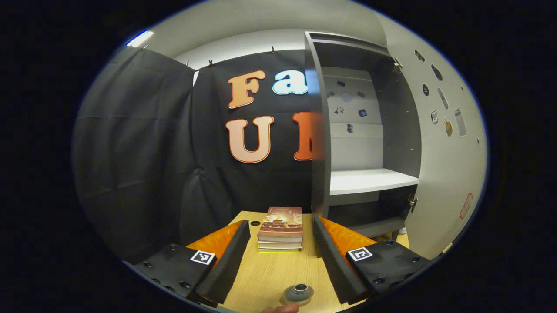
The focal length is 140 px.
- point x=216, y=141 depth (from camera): 888 mm
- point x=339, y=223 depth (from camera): 443 mm
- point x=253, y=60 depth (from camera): 795 mm
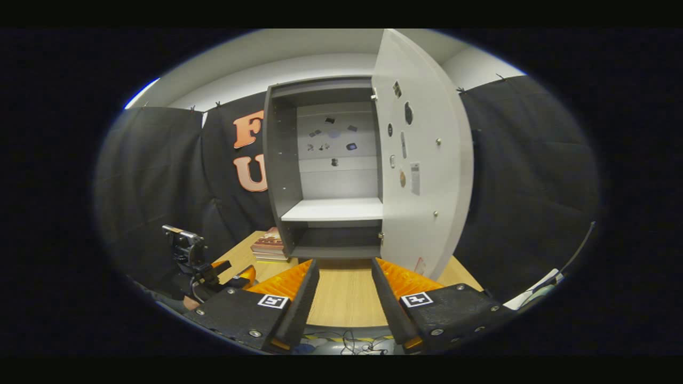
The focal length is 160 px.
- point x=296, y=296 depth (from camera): 84 mm
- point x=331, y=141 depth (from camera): 737 mm
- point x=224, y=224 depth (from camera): 1056 mm
